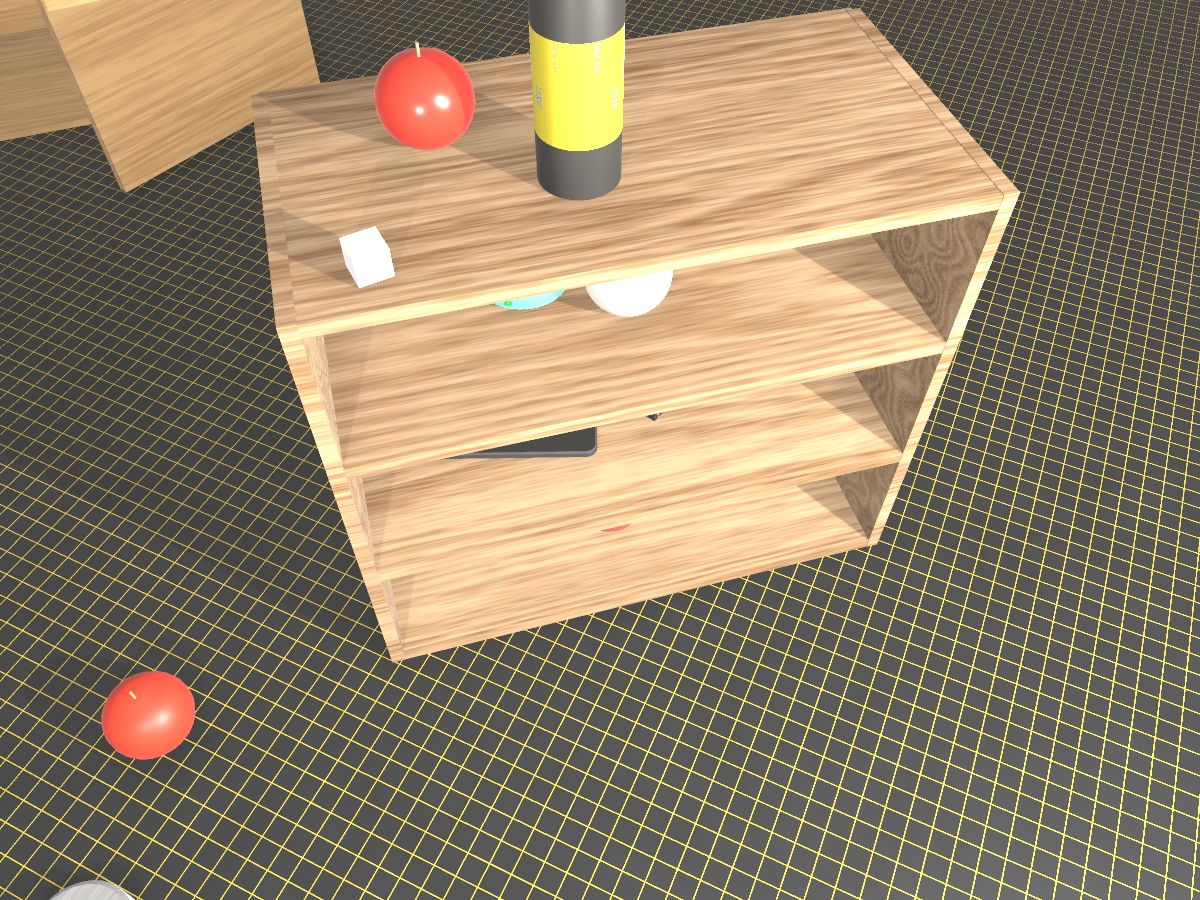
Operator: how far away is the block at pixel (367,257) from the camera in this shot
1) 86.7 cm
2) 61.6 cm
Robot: 2
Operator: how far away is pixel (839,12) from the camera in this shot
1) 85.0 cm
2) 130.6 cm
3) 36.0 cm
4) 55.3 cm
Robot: 1
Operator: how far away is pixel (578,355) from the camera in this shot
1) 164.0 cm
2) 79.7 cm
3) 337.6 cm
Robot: 2
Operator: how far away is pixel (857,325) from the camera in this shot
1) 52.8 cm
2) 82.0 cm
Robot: 2
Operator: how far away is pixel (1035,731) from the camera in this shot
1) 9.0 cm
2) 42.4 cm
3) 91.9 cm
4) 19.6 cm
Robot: 3
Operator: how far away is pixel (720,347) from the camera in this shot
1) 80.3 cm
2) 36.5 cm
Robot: 1
